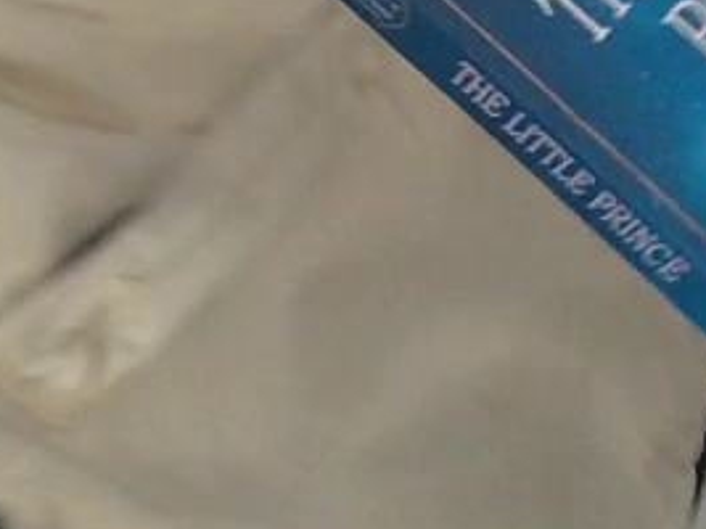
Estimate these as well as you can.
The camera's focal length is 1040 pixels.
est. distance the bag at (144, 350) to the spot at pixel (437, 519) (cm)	10.6
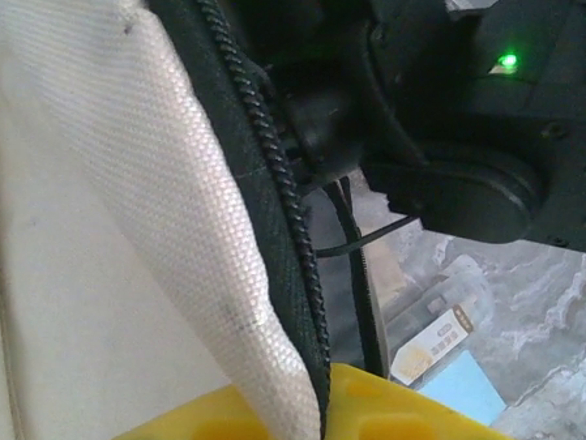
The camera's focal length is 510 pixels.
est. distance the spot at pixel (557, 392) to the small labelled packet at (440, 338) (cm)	10.4
